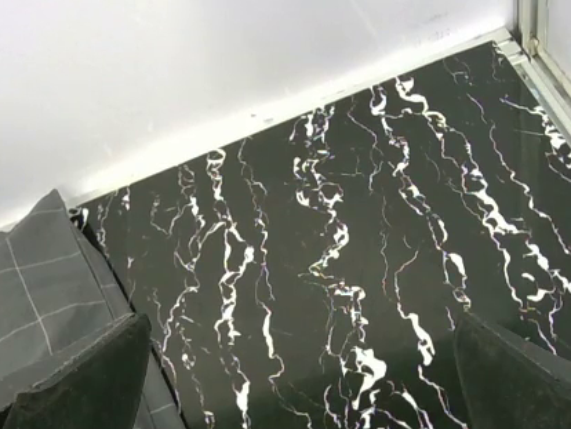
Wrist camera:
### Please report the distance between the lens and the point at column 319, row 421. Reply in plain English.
Close to 46.8 centimetres.

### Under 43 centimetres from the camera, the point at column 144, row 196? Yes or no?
no

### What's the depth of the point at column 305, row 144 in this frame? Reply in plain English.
I'd say 67.5 centimetres.

